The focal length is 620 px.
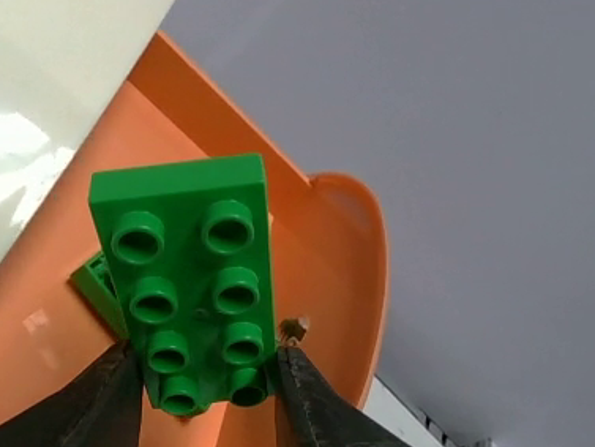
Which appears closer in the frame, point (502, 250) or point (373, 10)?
point (373, 10)

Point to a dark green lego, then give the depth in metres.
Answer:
[194, 283], 0.121 metres

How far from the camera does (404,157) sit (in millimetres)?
552

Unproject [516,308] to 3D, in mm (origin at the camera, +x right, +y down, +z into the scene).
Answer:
(207, 82, 606)

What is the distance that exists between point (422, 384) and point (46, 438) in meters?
0.638

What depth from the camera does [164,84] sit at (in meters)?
0.274

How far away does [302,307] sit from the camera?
0.241 m

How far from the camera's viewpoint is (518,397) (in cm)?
66.5

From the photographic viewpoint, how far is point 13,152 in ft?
0.413

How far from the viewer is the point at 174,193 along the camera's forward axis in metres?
0.106

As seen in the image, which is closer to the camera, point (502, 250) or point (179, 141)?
point (179, 141)

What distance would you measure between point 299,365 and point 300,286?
0.127 m

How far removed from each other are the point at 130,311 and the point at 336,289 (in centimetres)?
11.8

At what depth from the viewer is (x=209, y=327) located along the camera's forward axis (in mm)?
129

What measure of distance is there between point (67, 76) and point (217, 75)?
0.423 metres

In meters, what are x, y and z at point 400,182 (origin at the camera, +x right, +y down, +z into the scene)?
(0.089, -0.035, 0.564)

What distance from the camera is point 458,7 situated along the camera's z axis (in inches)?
19.03

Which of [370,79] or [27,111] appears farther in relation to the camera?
[370,79]
